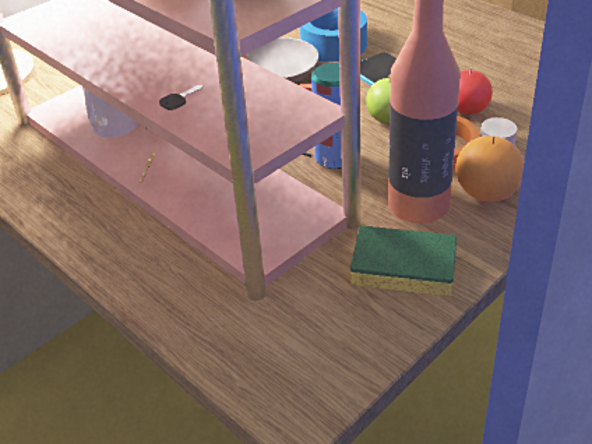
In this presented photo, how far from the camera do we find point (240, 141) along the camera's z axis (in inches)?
28.71

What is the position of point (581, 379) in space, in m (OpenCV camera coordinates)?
(0.172, 0.094, 0.484)

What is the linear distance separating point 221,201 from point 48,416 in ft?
3.124

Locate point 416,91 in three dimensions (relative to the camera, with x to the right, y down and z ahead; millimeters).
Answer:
(128, -138, 827)

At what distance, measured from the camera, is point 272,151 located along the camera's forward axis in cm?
80.0

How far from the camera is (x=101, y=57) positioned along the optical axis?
963 mm

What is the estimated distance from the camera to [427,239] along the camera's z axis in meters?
0.887

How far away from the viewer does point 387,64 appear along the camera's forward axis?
1211 mm

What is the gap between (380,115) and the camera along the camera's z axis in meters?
1.076

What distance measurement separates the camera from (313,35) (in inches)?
48.07

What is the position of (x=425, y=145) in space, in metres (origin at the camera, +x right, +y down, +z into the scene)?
(0.143, -0.084, 0.871)

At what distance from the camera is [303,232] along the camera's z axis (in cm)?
92.2

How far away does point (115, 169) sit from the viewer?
103.2 cm
